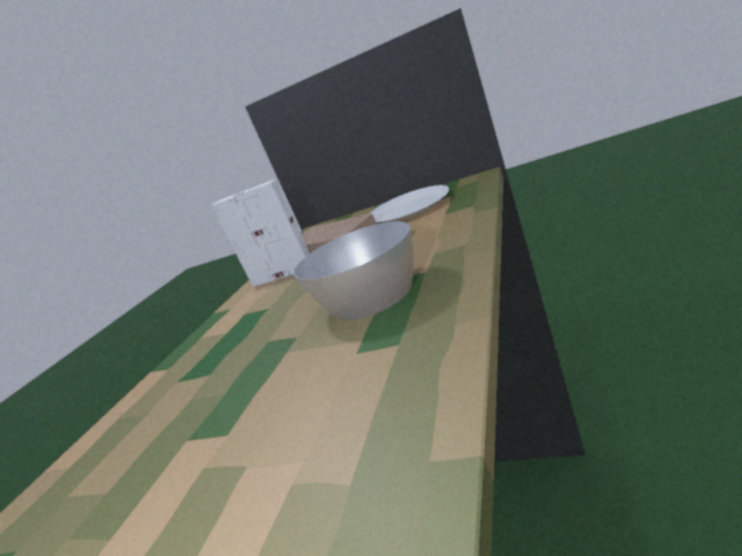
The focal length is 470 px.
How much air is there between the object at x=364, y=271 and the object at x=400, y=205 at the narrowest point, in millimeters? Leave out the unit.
246
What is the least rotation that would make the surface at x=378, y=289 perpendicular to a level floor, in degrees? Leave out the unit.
20
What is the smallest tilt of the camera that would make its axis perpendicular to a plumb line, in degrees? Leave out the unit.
20
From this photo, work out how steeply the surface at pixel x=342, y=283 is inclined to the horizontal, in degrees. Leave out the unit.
79
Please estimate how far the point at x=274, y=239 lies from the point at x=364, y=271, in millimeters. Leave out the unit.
389
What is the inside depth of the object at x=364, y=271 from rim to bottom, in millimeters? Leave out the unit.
73
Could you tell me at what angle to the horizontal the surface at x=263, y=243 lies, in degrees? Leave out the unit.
90
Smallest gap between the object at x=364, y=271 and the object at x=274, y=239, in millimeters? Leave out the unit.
190
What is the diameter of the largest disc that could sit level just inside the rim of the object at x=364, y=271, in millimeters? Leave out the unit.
175
